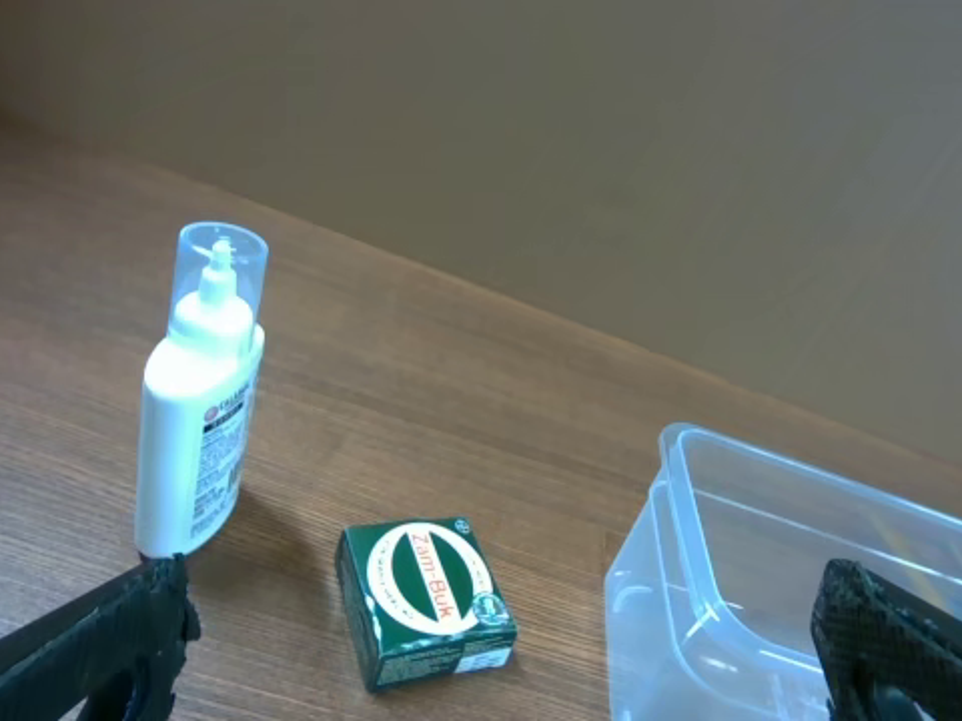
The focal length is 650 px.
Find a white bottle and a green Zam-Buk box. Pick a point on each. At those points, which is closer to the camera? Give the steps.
White bottle: pixel (205, 361), depth ~ 22.9 cm
Green Zam-Buk box: pixel (431, 621), depth ~ 25.9 cm
Depths: 22.9 < 25.9
Answer: white bottle
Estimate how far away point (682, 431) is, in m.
0.294
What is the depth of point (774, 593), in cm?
36.0
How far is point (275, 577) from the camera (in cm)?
28.2
